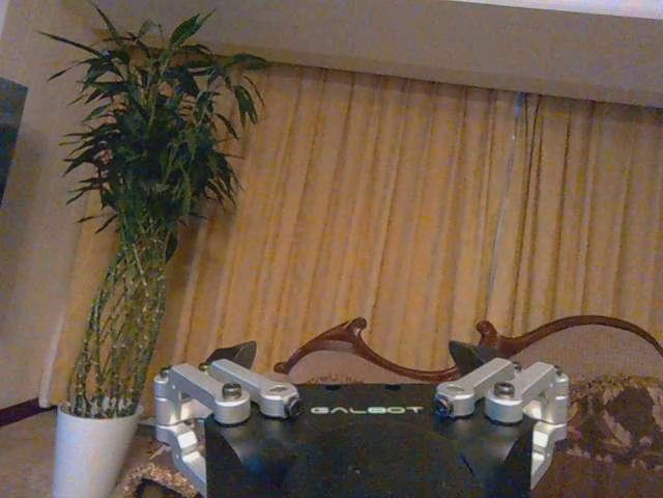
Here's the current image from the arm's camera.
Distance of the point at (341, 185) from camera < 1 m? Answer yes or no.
No.
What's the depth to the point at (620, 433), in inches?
56.0 in.
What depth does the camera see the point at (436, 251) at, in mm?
2359 mm.
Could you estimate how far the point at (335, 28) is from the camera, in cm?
200.6 cm.
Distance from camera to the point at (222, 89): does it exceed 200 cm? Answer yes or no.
Yes.
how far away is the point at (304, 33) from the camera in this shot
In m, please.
2.102 m.
